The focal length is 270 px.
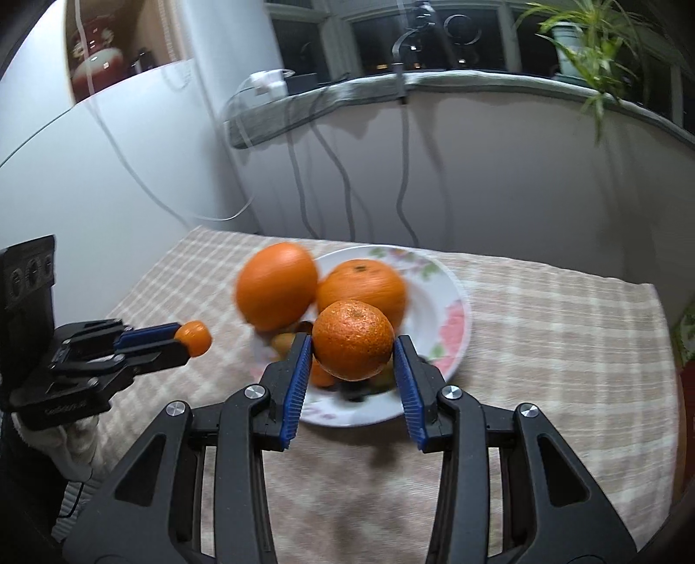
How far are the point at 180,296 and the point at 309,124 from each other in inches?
14.60

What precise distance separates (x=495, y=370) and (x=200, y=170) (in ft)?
2.147

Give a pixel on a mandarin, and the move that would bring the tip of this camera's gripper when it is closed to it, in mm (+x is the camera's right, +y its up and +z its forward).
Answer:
(352,340), offset (0, 9, -20)

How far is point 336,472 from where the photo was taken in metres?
0.145

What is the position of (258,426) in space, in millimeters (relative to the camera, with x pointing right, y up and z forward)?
(-27, -45, 67)

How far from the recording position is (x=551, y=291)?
0.211 m

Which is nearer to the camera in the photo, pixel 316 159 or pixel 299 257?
pixel 299 257

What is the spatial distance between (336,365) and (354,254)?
17.3 cm

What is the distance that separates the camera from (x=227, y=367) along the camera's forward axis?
233 mm

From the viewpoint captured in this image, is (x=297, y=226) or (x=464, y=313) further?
(x=297, y=226)

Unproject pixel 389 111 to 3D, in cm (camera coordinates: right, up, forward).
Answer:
(6.3, 25.7, 36.4)

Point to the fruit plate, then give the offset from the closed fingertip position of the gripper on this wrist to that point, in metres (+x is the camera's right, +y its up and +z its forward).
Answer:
[451,346], offset (0.069, -0.014, 0.043)

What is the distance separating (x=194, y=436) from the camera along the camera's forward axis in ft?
0.199

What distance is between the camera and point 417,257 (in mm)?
244

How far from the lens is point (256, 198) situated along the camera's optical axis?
0.639 m

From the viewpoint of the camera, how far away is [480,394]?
16.5 cm

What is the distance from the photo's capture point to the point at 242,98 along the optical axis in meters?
0.543

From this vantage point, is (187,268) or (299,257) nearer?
(299,257)

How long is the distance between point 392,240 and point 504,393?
416mm
